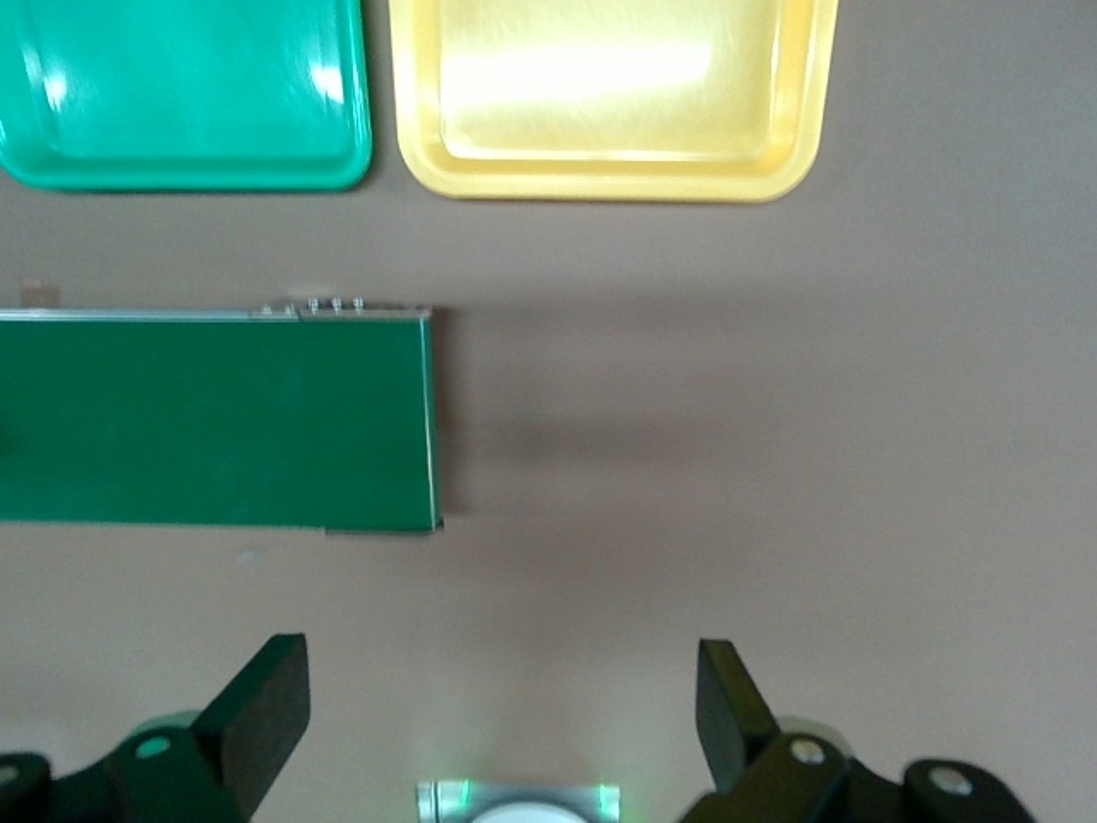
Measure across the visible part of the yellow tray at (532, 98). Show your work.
Real span ≈ 26.3 cm
Opposite edges: (396, 100), (823, 100)
Span in the image = 823 − 396 = 427 px
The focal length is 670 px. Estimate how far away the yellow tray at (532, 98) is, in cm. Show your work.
Depth = focal length × real span ÷ span in the image = 670 × 26.3 ÷ 427 = 41.3 cm
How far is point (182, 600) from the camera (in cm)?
57.8
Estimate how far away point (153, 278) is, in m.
0.483
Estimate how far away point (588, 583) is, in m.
0.555
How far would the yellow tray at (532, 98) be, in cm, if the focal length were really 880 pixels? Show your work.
Depth = focal length × real span ÷ span in the image = 880 × 26.3 ÷ 427 = 54.2 cm
